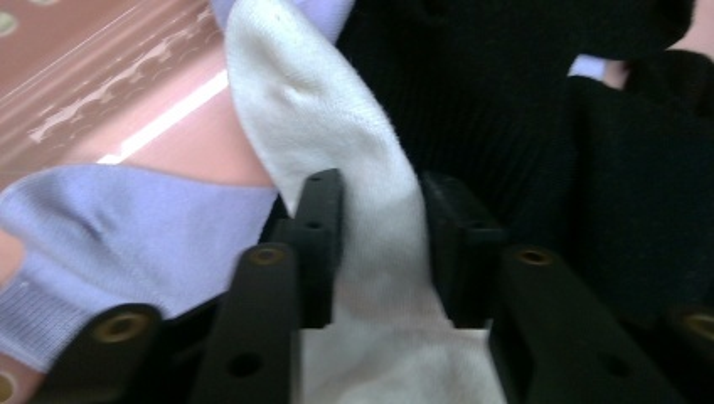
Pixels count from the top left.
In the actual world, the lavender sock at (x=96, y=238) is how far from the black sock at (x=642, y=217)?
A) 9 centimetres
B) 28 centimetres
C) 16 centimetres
C) 16 centimetres
